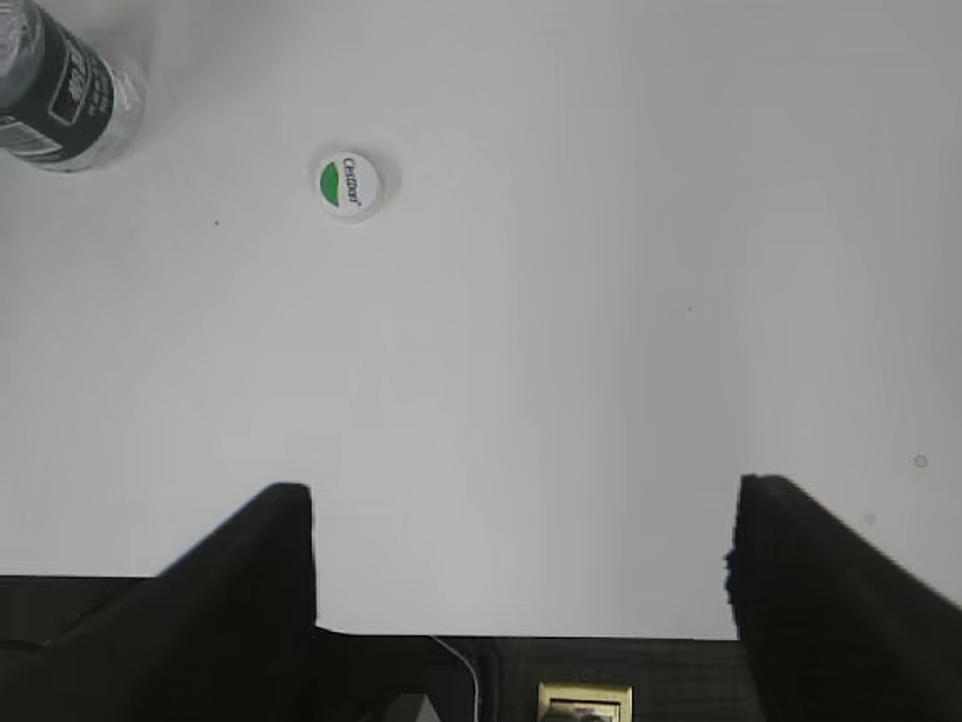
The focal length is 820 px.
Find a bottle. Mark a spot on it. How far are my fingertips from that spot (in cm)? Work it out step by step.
Where the fingertips would meet: pixel (529, 541), depth ≈ 12.1 cm
Bottle: pixel (72, 107), depth ≈ 34.1 cm
Forward = object depth - fingertip depth = 34.1 - 12.1 = 22.0 cm
Right of the fingertips ≈ -19.1 cm
Down from the fingertips ≈ -13.4 cm
Total distance = √(forward² + right² + down²) = √(22.0² + (-19.1)² + (-13.4)²) = 32.1 cm
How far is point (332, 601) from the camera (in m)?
0.378
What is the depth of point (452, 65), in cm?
39.2
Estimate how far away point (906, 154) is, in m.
0.390
